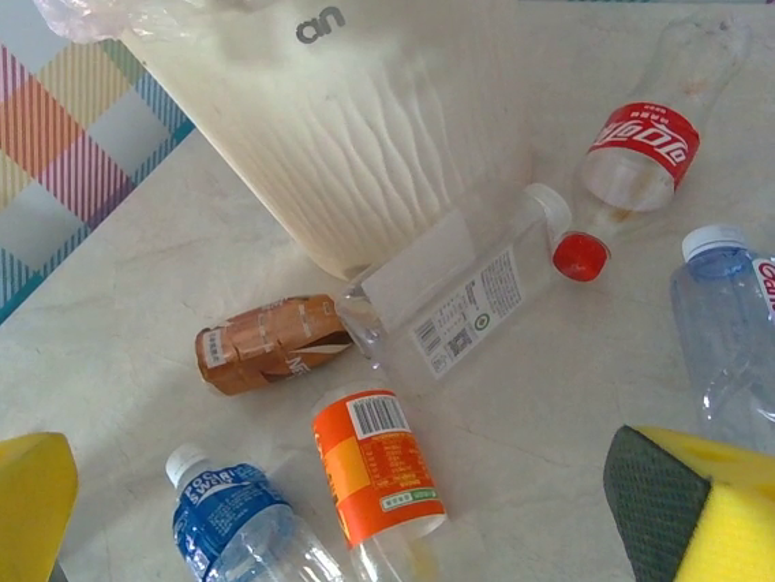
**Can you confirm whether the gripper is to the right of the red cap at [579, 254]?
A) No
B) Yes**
A

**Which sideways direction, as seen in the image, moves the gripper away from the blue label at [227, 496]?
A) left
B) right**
B

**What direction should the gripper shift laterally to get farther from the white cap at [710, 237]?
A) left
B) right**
A

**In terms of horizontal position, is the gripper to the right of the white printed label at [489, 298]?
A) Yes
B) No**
B

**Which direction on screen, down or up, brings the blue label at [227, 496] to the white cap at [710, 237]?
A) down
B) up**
B

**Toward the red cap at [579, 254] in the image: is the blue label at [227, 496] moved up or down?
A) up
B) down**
A

